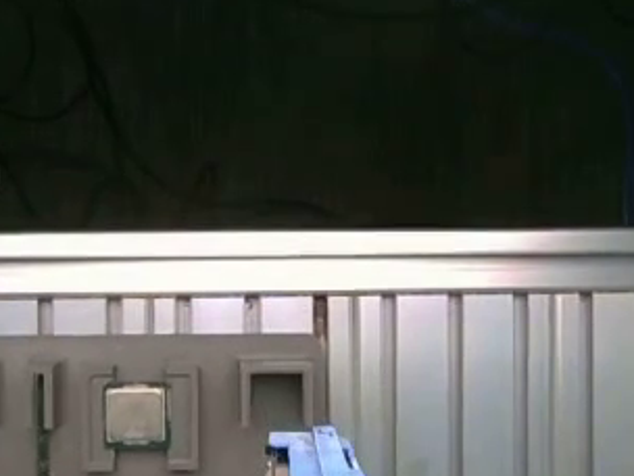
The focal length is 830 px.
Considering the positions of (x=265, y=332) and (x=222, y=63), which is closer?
(x=265, y=332)

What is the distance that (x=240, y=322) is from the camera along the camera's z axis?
0.475 m

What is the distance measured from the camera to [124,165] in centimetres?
129.5

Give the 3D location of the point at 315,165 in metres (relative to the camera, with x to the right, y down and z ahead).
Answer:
(-0.003, -0.112, 1.318)

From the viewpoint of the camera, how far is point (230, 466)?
0.459m

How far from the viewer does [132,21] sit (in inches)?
51.45

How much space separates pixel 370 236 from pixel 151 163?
2.856 feet

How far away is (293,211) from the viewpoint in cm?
131.2

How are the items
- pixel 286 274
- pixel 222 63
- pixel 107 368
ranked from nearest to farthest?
pixel 107 368, pixel 286 274, pixel 222 63

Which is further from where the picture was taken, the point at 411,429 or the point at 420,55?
the point at 420,55

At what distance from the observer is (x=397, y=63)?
1338mm

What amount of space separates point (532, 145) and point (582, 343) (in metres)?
0.904

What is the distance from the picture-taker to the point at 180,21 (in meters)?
1.312

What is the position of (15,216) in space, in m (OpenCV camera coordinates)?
(-0.472, -0.034, 1.280)

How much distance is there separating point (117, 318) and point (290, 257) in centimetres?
10.6

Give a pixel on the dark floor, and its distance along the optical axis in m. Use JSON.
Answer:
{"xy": [249, 42], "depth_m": 1.319}

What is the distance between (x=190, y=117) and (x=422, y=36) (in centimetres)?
38.9

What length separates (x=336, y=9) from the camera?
1.332 m
